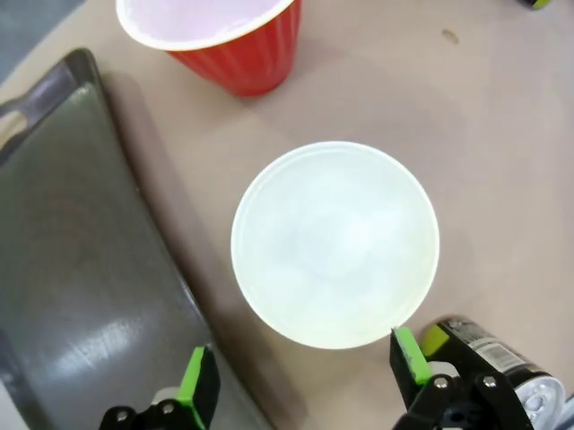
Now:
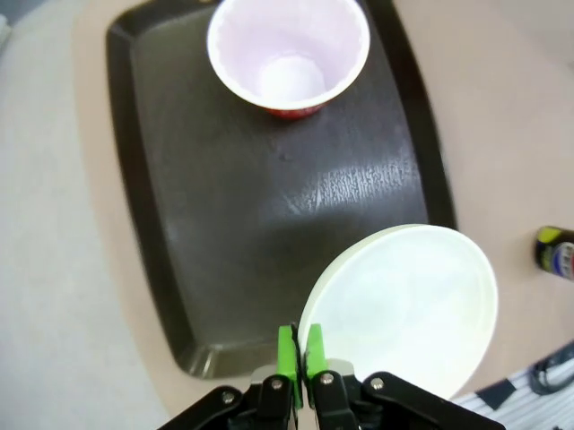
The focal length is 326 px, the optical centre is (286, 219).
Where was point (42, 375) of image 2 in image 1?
out of view
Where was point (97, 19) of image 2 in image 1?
out of view
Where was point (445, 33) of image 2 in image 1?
[200, 98]
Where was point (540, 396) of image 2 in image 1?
out of view
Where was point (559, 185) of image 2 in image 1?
[453, 251]
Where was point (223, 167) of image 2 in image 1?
[38, 331]
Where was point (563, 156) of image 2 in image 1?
[454, 199]
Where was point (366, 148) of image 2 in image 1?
[129, 296]
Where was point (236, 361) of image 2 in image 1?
out of view
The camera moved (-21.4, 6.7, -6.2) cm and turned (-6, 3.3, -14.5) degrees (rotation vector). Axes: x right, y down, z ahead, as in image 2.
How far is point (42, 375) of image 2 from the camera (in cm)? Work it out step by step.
Match in image 1: out of view, so can't triangulate
Estimated depth ~ 34.4 cm
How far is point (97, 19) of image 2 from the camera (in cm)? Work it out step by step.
Match in image 1: out of view, so can't triangulate
Estimated depth ~ 28.5 cm
